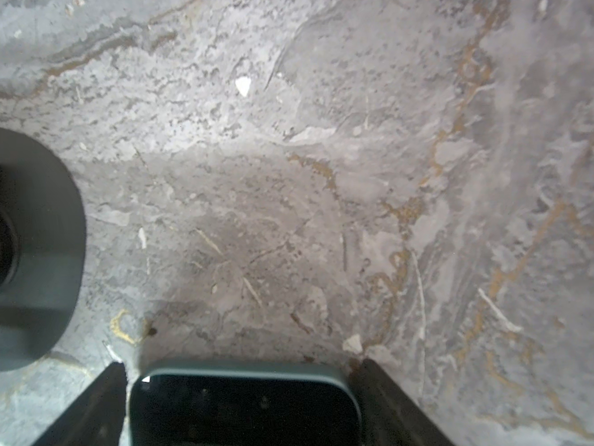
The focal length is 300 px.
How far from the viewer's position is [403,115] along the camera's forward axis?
0.333ft

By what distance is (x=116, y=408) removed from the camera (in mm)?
80

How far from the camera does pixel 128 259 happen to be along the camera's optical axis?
96 mm

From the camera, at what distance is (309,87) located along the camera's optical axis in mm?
98

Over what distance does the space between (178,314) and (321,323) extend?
0.048m

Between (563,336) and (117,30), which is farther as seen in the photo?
(563,336)

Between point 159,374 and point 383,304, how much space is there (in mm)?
74

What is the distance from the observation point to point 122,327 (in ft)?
0.318

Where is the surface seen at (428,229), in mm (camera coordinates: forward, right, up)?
(105, 40, -1)

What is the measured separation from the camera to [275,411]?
0.093 m

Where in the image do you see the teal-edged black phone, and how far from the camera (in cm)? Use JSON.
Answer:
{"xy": [246, 423], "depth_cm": 9.3}

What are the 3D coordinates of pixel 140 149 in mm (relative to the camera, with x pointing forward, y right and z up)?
(93, -54, 23)

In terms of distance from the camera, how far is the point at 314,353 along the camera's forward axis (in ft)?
0.341

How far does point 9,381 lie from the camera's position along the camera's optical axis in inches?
3.69

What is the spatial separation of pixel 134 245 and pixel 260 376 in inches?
2.25

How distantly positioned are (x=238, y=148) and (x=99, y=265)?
0.061 m

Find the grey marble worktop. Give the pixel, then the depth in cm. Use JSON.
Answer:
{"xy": [295, 130], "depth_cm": 9.8}

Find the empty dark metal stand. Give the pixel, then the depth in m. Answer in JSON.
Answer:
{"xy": [49, 203], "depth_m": 0.091}

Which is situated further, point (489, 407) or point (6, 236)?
point (489, 407)
